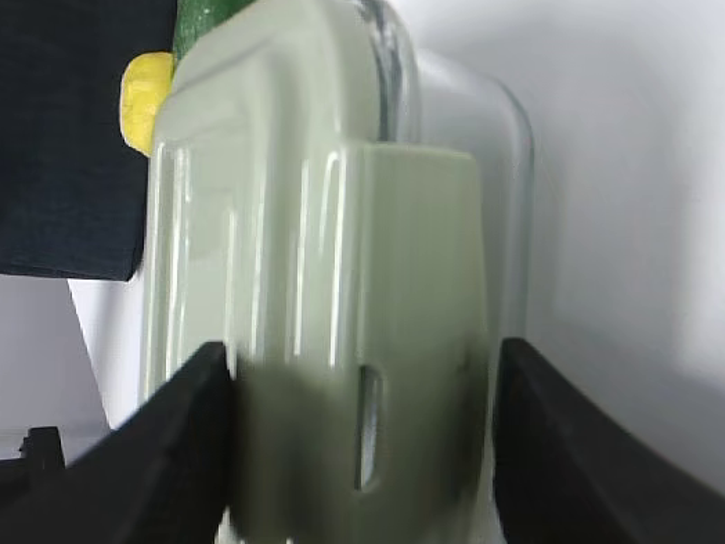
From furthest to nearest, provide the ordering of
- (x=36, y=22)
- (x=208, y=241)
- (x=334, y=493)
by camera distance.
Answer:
(x=36, y=22)
(x=208, y=241)
(x=334, y=493)

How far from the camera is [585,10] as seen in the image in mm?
129

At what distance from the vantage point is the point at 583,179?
130 mm

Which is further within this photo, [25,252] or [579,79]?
[25,252]

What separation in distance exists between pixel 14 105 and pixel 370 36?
0.288m

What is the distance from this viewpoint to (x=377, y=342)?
0.098 metres

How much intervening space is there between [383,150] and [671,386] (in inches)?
2.49

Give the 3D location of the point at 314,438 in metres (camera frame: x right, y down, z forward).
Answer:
(-0.007, 0.025, 0.102)

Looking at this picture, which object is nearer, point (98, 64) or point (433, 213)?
point (433, 213)

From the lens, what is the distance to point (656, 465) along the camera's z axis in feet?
0.263

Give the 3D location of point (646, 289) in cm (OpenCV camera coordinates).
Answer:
(4.9, 0.3, 11.8)

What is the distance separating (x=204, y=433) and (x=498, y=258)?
0.074 m

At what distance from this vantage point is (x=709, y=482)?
11.0cm

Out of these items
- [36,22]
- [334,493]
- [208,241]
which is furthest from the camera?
[36,22]

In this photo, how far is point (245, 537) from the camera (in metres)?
0.115

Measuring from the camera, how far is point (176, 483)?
85 mm

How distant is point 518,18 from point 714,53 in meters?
0.048

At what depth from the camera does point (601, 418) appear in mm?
91

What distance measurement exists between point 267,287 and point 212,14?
5.37 inches

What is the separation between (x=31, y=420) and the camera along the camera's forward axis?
1.010 m

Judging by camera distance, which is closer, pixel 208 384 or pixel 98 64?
pixel 208 384

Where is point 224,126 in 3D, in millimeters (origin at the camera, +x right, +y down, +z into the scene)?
(-27, -28, 131)

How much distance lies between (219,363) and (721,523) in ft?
0.230
